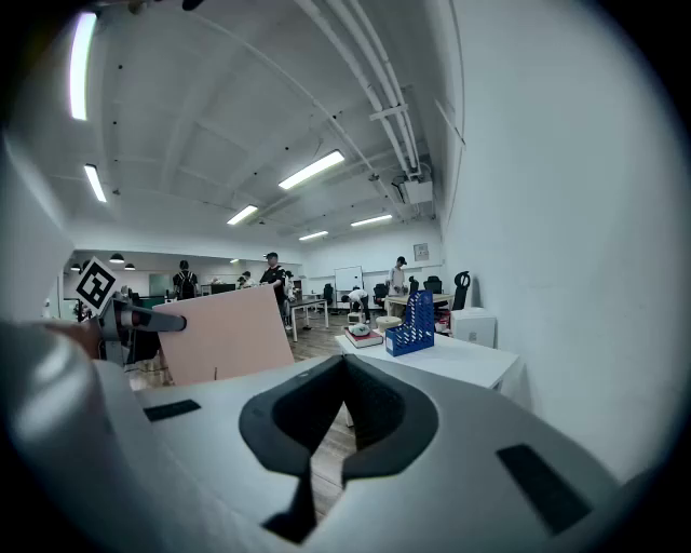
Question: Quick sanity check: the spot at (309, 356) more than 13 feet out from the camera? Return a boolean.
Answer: False

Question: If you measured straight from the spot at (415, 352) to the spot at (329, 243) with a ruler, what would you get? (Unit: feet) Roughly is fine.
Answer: 21 feet

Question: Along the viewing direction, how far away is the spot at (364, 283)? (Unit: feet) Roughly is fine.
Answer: 21 feet

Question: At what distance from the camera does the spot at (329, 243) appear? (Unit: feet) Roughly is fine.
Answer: 23 feet

